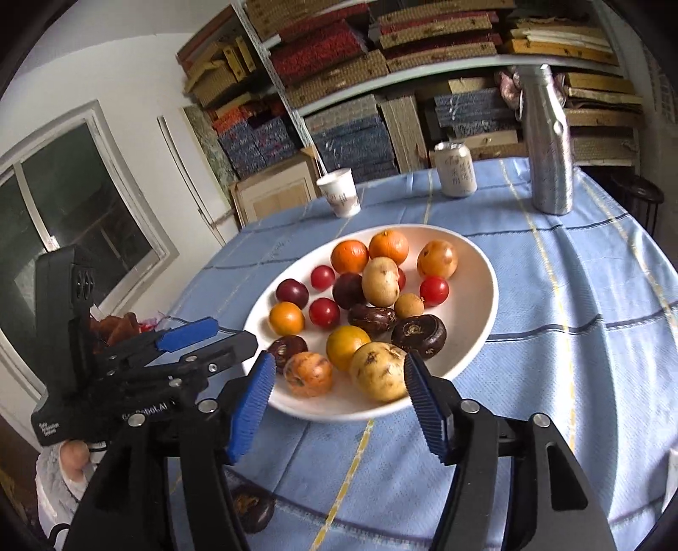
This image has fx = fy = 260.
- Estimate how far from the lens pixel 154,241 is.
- Around 119.5 cm
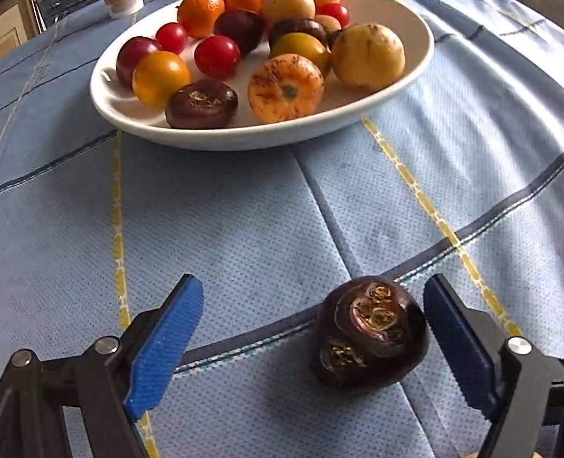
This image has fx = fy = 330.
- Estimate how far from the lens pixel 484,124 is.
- Around 18.2 cm
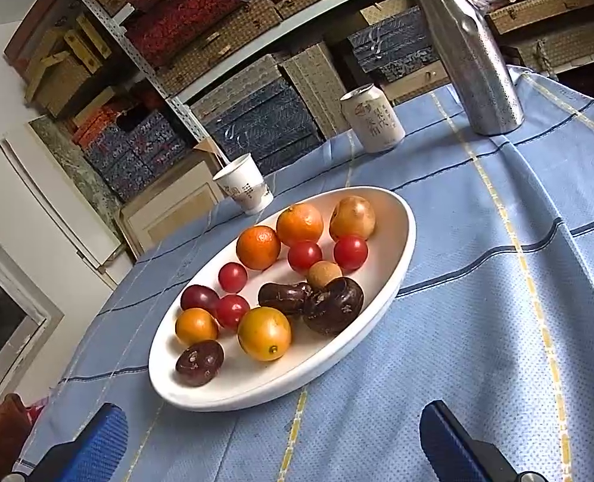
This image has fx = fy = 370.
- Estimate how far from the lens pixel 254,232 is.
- Around 36.3 cm
